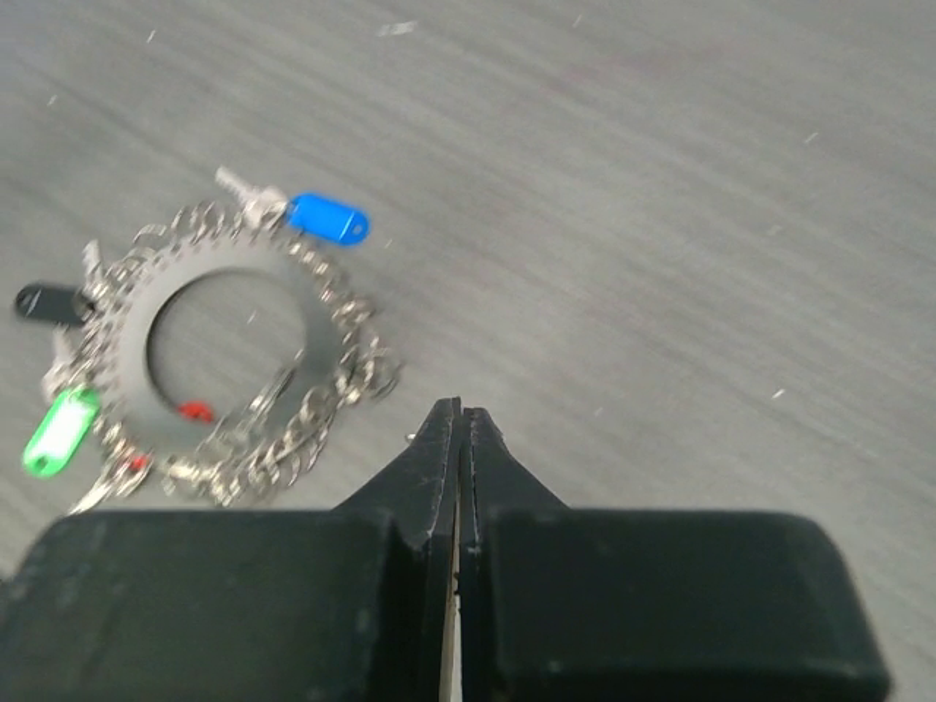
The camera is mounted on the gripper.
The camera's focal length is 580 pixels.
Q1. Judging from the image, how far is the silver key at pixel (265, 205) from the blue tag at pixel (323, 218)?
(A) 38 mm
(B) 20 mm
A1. A

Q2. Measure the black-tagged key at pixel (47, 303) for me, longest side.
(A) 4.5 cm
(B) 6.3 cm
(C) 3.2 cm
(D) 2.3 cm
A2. A

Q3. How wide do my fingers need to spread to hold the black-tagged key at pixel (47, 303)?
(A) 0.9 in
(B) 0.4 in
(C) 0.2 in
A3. A

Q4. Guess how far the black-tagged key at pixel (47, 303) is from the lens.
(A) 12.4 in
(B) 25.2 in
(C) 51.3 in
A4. A

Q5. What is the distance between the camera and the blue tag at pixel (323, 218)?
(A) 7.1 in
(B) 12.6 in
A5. B

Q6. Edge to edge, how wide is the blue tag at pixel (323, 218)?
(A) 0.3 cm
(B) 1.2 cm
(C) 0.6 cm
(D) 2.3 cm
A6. D

